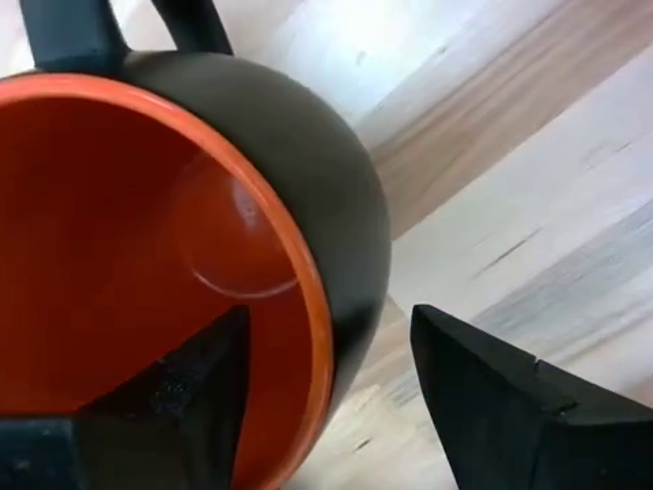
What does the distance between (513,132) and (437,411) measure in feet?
0.427

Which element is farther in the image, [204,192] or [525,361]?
[204,192]

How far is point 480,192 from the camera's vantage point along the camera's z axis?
195 millimetres

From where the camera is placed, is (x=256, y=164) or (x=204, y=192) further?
(x=204, y=192)

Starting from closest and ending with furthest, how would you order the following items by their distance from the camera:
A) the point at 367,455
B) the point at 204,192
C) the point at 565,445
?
1. the point at 565,445
2. the point at 204,192
3. the point at 367,455

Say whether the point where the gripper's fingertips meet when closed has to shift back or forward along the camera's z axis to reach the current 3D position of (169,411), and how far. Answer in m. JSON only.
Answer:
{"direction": "back", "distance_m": 0.053}

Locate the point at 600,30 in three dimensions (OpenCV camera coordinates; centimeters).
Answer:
(10.5, -8.3, 17.8)

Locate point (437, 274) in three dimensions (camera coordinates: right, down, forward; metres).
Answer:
(0.048, 0.013, 0.196)

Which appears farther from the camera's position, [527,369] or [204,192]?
[204,192]

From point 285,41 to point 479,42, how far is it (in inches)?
3.14

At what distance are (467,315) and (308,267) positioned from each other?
141 mm

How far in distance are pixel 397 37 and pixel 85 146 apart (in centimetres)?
13.2

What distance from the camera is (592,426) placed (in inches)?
2.13

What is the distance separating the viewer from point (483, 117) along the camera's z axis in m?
0.187

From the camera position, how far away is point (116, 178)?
0.428 feet

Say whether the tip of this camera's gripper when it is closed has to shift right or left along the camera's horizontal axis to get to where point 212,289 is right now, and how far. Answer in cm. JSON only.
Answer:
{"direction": "left", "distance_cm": 4.4}

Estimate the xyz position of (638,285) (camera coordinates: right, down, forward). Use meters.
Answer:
(0.134, 0.017, 0.199)

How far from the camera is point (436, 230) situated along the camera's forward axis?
0.198 metres

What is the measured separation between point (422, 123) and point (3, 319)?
0.165 metres

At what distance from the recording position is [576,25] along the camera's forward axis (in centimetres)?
17.8

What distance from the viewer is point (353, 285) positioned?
0.089m

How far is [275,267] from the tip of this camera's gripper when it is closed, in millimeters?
55

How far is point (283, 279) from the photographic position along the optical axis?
6.32 inches

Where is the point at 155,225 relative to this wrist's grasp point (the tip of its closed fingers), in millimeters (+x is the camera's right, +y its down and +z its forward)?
(-62, -27, 41)

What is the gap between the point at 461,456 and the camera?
8.4cm

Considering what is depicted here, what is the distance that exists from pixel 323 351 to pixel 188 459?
30 millimetres

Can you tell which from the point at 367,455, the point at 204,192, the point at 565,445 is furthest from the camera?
the point at 367,455
